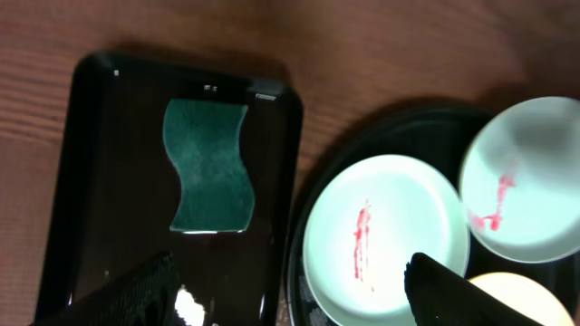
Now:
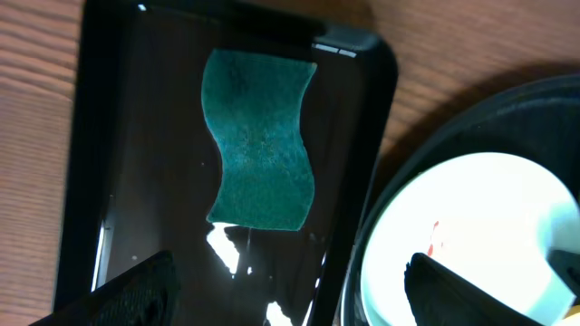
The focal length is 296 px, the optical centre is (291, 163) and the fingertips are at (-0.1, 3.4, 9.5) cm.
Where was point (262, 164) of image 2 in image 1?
[211, 181]
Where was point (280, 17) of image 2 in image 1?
[218, 75]
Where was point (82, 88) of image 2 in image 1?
[68, 133]
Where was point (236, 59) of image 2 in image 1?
[187, 105]
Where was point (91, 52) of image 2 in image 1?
[78, 106]
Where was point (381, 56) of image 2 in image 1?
[291, 96]
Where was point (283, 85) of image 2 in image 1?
[224, 122]
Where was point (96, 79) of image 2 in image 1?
[80, 126]
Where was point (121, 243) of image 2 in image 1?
[95, 259]
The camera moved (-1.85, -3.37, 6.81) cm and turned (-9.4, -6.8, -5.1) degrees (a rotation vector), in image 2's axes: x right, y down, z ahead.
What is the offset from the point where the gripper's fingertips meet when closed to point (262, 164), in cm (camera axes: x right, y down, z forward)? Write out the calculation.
Match in image 1: (211, 181)
Lens distortion: small
Corrected for the turn = (211, 181) rotated by (9.4, 6.8, 5.1) degrees = (248, 127)
Disparity in y = 127 - 164 = -37 px
Pixels from centre = 127 - 163 = -36 px
Depth = (focal length * move down - pixels from centre * move ahead) / disparity = (296 * (-3.37) - (-36) * 6.81) / (-37) = (-997.52 - (-245.16)) / (-37) = -752.36 / (-37) = 20.3 cm
Right of the camera = (x - centre x) * depth / focal length = (262 - 291) * 20.3 / 296 = -2.0 cm
Down from the camera = (y - centre y) * depth / focal length = (164 - 163) * 20.3 / 296 = 0.1 cm
From the fingertips = (right, down, depth) - fingertips = (-2.0, 0.1, 20.3) - (-0.1, 3.4, 9.5) = (-1.9, -3.3, 10.8) cm
Would closing now pinch that exact spot? no
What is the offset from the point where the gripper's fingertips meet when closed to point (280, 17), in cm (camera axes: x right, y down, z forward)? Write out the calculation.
Match in image 1: (218, 75)
Lens distortion: small
Corrected for the turn = (218, 75) rotated by (9.4, 6.8, 5.1) degrees = (261, 16)
Disparity in x = 261 - 280 = -19 px
Pixels from centre = 261 - 291 = -30 px
Depth = (focal length * move right - pixels from centre * move ahead) / disparity = (296 * (-1.85) - (-30) * 6.81) / (-19) = (-547.6 - (-204.3)) / (-19) = -343.3 / (-19) = 18.1 cm
Right of the camera = (x - centre x) * depth / focal length = (280 - 291) * 18.1 / 296 = -0.7 cm
Down from the camera = (y - centre y) * depth / focal length = (17 - 163) * 18.1 / 296 = -8.9 cm
From the fingertips = (right, down, depth) - fingertips = (-0.7, -8.9, 18.1) - (-0.1, 3.4, 9.5) = (-0.6, -12.3, 8.6) cm
Would closing now pinch that exact spot? no
